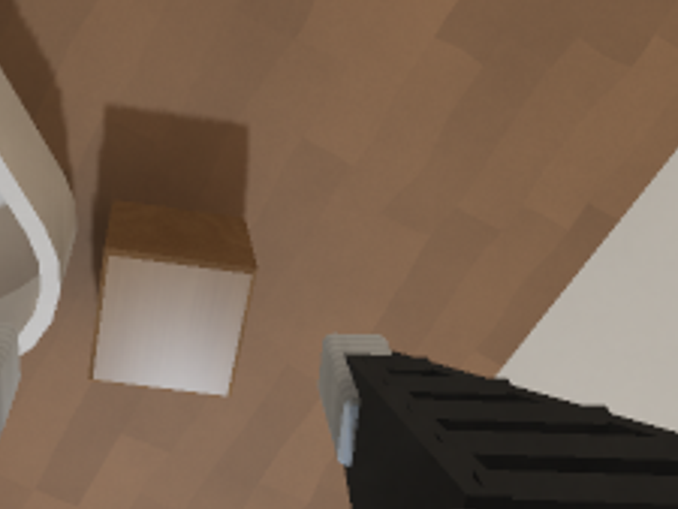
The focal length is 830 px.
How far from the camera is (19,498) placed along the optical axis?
20.2cm

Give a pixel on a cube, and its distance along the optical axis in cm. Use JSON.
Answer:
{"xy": [173, 299], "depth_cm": 15.6}

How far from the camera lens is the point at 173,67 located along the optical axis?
168 mm

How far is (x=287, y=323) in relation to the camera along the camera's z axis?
0.197m

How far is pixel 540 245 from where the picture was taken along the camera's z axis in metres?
0.201

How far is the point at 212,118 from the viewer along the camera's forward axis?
17.4 cm

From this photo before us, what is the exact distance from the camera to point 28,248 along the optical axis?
17.4cm

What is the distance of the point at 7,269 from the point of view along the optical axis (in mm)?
175

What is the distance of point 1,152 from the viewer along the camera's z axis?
0.454 feet
